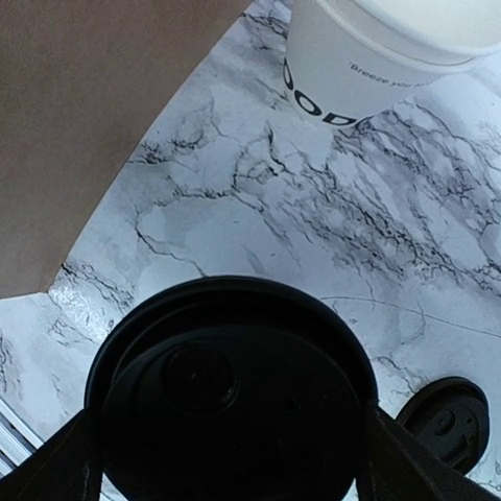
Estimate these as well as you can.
how much sideways and how much vertical for the gripper to target the lidless white cup seen at (360, 54)
Measure in cm. Digits only. Use signs: + is right and up.

[4.7, 10.1]

Is the gripper going to be short of the lidless white cup seen at (360, 54) even after moving 5 cm in the direction it points? Reply YES or NO.

YES

